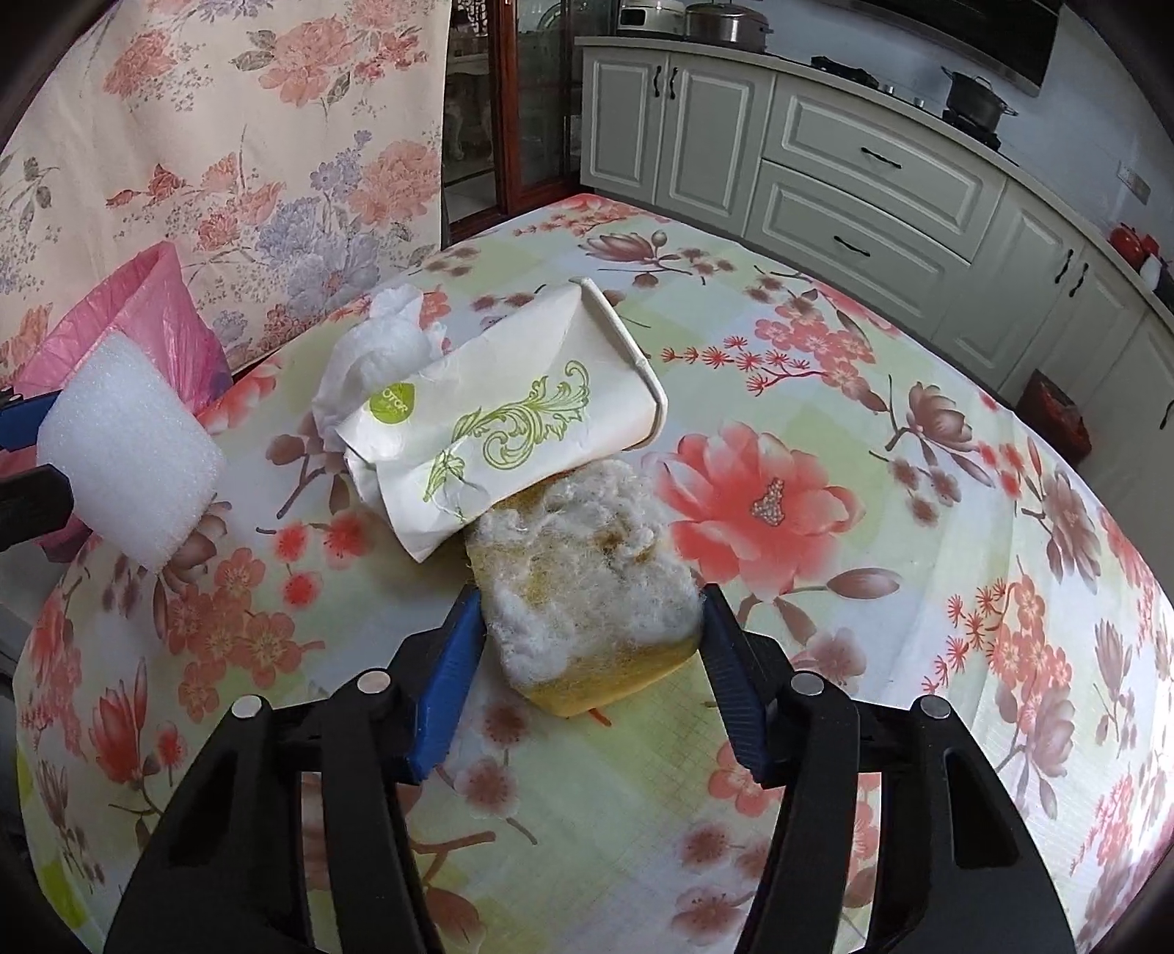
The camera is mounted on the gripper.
Operator: If you scatter-plot the objects' pixel coordinates on matplotlib's default y-up axes without inverting them, which of the white tissue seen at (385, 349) or the worn yellow sponge is plotted higher? Return JSON.
Robot: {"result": "the worn yellow sponge"}
Operator: Want the white tissue farther from the image centre? Push it from which side, left or right? Return JSON.
Robot: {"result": "right"}
Operator: If this image were rotated 180 degrees, on which side of the white tissue would the worn yellow sponge be, left or right? Return JSON.
Robot: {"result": "left"}
Operator: Does a band rising from the image's bottom edge touch the worn yellow sponge before it touches the white tissue? Return JSON.
Robot: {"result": "yes"}
